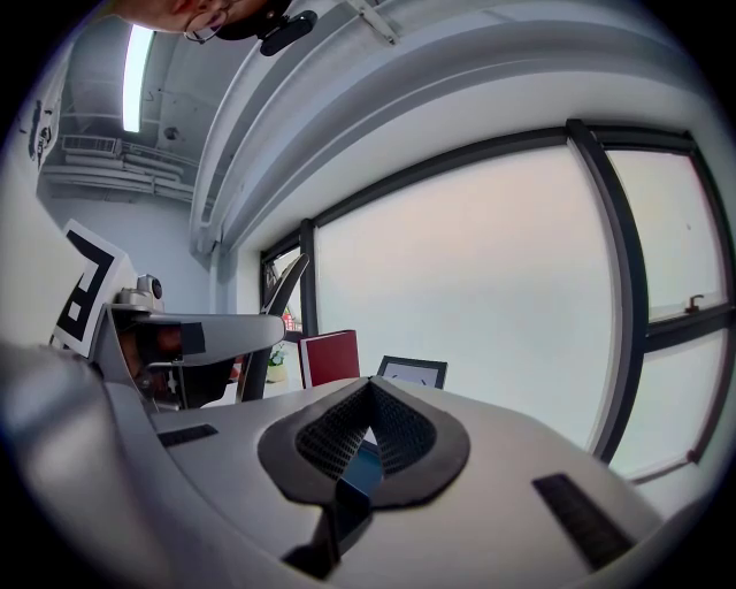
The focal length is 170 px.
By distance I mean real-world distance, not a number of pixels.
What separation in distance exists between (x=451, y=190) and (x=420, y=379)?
808 millimetres

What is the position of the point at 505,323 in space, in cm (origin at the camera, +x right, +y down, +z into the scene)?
(52.4, 11.7, 57.2)

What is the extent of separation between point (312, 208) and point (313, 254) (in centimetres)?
33.2

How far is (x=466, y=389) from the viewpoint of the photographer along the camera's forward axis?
2.121ft

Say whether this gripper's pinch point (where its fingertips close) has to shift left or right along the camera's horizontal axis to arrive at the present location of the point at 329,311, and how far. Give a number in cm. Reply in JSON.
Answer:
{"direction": "left", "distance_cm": 27.7}

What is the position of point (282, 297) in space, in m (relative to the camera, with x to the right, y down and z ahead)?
(-0.079, 0.003, 0.144)

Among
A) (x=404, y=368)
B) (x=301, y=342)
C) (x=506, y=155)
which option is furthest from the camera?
(x=506, y=155)

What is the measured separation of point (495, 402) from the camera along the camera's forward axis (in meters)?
0.568

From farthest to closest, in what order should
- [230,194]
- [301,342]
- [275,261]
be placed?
[275,261] > [230,194] > [301,342]

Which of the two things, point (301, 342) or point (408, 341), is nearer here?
point (301, 342)

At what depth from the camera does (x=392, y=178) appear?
2.689ft

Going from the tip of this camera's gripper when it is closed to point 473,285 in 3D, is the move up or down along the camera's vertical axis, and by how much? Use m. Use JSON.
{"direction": "up", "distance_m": 0.086}

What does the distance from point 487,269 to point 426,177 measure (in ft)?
1.808

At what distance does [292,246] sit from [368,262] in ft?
2.662

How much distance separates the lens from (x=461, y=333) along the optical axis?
675 millimetres

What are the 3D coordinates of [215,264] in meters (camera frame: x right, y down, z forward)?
(-2.021, -0.388, 1.797)

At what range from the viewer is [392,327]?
34.34 inches

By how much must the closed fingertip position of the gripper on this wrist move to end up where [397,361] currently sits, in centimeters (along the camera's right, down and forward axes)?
(6.7, 10.2, 27.1)

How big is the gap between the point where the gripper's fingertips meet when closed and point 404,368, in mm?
285

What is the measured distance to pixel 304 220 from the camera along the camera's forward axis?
121.6 cm

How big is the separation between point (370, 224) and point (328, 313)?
64.4 cm

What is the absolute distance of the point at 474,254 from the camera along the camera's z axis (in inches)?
25.57

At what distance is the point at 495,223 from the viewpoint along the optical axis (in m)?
0.595

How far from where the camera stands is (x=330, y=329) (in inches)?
45.54

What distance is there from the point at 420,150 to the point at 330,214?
69.3 centimetres

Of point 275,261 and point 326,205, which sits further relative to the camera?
point 275,261
